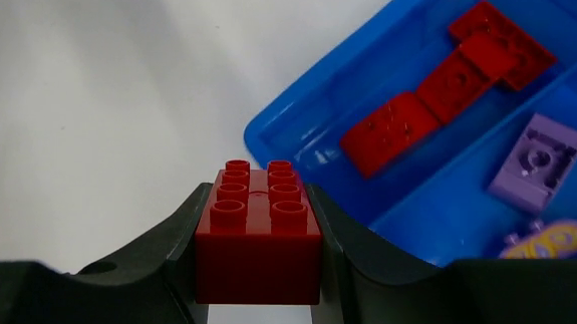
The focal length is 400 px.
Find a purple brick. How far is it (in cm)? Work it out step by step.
Pixel: (536, 168)
Opposite edges: (514, 203), (562, 126)
Apparent span = √((562 − 514)² + (203 − 126)²) = 91 px
Physical span ≈ 5.5 cm
Depth = focal length × physical span / apparent span = 400 × 5.5 / 91 = 24.2 cm
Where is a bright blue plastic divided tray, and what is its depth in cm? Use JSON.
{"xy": [429, 205], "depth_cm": 27.3}
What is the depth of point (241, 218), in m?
0.103
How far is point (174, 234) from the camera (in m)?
0.093
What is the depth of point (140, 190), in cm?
35.3
